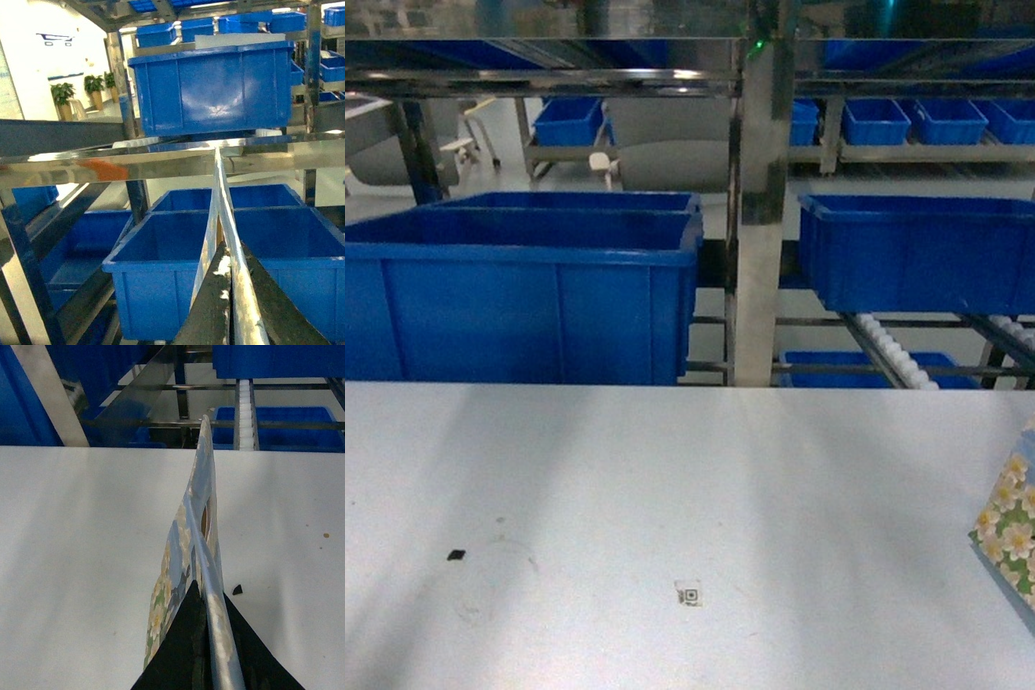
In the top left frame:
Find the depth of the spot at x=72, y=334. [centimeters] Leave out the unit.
69.2
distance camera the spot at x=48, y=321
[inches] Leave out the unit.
22.5
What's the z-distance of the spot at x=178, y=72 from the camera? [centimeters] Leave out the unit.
67.3
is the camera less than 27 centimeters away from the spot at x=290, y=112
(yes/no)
no
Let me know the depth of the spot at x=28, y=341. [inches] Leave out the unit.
23.4
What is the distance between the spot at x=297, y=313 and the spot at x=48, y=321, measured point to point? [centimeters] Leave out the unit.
60.9
